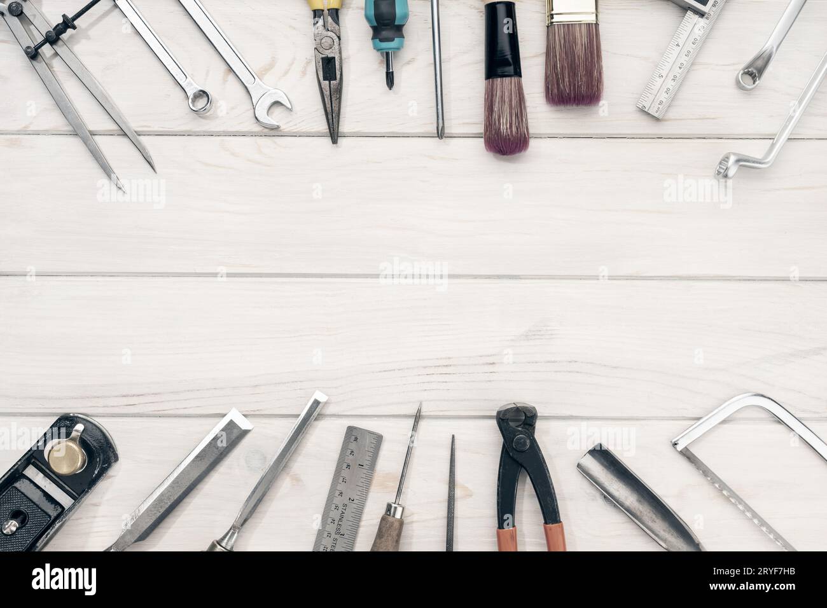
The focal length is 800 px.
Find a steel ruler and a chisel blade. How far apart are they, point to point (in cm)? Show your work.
Steel ruler: at (349, 490), depth ≈ 58.8 cm
Chisel blade: at (184, 479), depth ≈ 58.3 cm
Difference in the image plane ≈ 12.1 cm
Depth difference = 58.8 - 58.3 = 0.5 cm
Distance = √(difference in the image plane² + depth difference²) = √(12.1² + 0.5²) = 12.1 cm
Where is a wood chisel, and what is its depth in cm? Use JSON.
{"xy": [271, 472], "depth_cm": 58.2}
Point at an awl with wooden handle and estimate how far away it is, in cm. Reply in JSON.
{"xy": [396, 509], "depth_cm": 57.3}
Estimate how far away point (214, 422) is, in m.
0.59
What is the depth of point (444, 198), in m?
0.60
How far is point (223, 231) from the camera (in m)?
0.59
